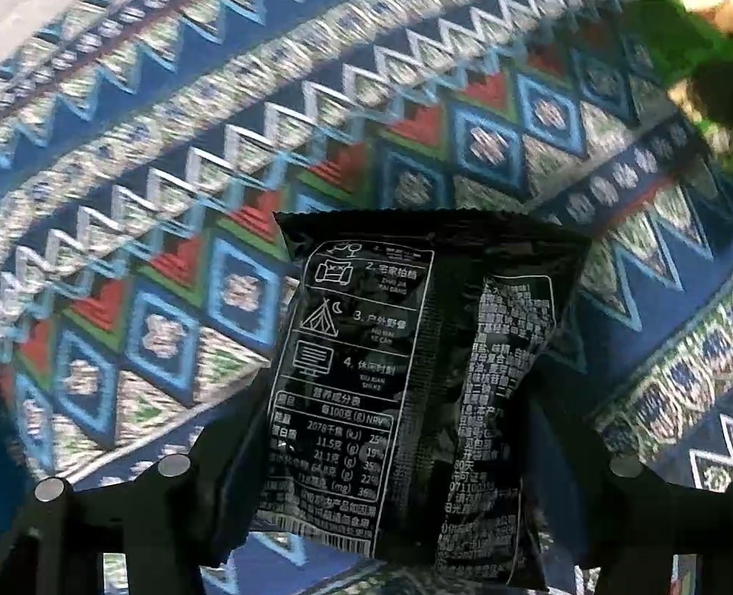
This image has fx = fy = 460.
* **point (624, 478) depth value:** 69 mm.
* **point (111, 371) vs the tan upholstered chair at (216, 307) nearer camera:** Can't see any tan upholstered chair.
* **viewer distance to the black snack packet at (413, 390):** 103 mm.
